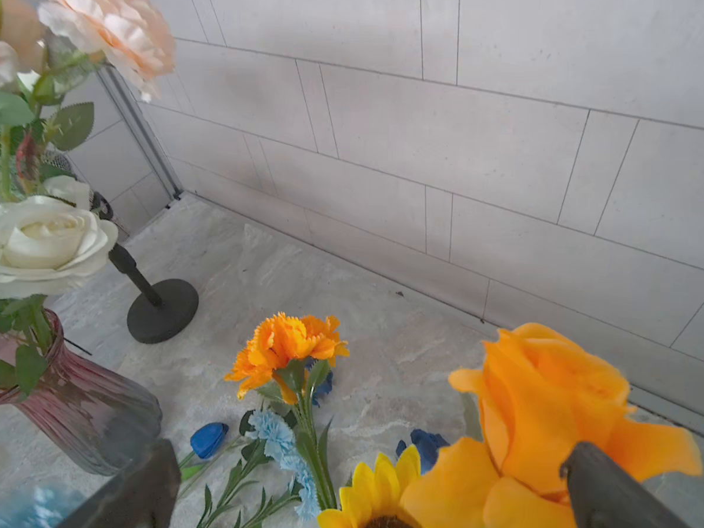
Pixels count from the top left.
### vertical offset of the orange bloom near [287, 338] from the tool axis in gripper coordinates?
down by 3.1 inches

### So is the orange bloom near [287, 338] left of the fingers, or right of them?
left

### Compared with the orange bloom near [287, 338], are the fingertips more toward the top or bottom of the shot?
bottom

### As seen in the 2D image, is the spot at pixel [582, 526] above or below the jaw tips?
below

